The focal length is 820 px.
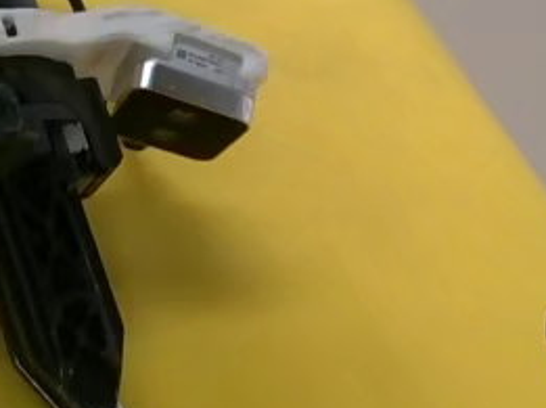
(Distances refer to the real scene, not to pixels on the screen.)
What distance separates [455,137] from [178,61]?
0.721 ft

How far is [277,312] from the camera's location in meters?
0.292

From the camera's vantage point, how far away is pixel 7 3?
236 mm

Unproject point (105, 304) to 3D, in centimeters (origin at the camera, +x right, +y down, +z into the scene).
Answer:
(-4.6, 2.8, 22.4)

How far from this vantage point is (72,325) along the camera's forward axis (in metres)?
0.219

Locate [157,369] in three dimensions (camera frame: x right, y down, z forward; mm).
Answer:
(-36, 53, 255)

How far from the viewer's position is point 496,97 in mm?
498

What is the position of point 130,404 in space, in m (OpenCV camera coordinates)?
(-0.043, 0.061, 0.243)

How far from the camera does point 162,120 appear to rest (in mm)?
261

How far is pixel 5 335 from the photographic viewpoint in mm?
222

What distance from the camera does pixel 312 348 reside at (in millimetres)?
288

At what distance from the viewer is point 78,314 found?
22.0 cm

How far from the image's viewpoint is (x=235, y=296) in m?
0.289
